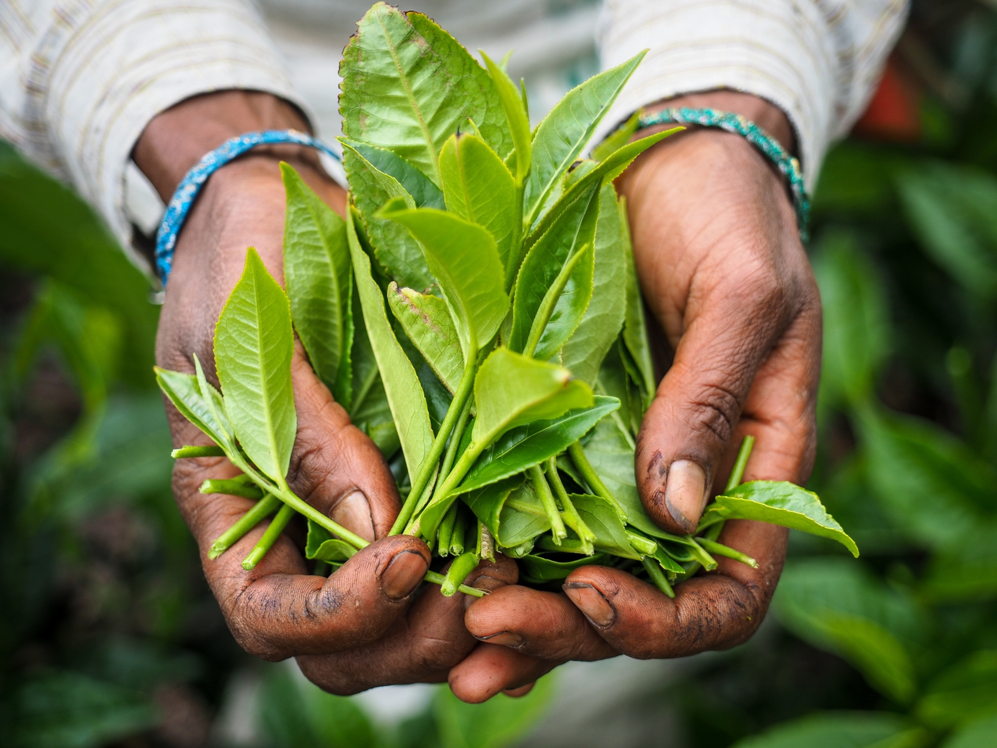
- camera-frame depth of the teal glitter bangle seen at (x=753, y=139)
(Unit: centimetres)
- Its depth is about 37.4 centimetres.
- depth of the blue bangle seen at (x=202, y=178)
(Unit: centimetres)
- Its depth is about 36.6 centimetres.
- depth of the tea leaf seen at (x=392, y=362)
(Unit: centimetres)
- Its depth is about 30.4 centimetres.
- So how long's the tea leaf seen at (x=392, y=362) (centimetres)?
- It's about 7.1 centimetres long.
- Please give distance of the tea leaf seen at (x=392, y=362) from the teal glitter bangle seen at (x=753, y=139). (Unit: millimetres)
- It's about 153 millimetres.
